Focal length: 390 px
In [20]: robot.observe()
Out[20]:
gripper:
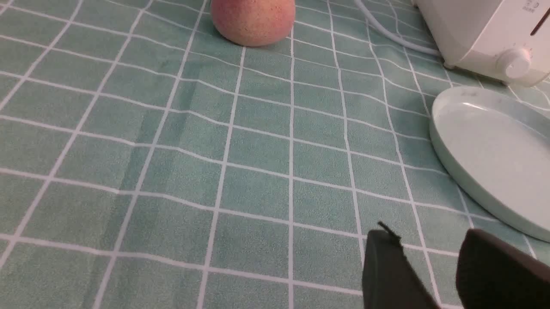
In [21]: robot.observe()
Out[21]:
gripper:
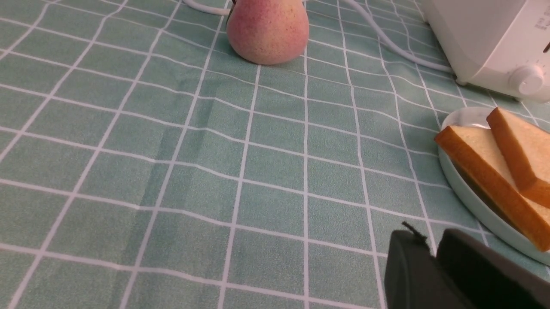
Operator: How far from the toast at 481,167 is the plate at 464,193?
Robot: Estimated: 0.024 metres.
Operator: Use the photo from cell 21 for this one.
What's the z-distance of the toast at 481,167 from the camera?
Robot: It's about 0.293 metres away.
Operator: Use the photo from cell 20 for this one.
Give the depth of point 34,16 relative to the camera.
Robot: It's about 0.276 metres away.
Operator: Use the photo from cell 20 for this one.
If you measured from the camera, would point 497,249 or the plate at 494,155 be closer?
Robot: That's point 497,249.
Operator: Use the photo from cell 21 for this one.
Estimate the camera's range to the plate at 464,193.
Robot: Estimated at 0.301 metres.
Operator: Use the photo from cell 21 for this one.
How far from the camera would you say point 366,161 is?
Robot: Approximately 0.307 metres.
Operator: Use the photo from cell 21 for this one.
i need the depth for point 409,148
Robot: 0.339 metres from the camera.
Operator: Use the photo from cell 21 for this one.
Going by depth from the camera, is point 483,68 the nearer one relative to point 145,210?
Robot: no
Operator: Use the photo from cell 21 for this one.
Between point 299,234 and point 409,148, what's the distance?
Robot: Around 0.155 metres.
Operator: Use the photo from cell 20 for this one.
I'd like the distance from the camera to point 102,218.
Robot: 0.194 metres from the camera.
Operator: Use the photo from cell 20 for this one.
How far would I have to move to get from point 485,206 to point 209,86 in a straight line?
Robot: Roughly 0.225 metres in a straight line.
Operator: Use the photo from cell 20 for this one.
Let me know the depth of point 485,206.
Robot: It's 0.291 metres away.
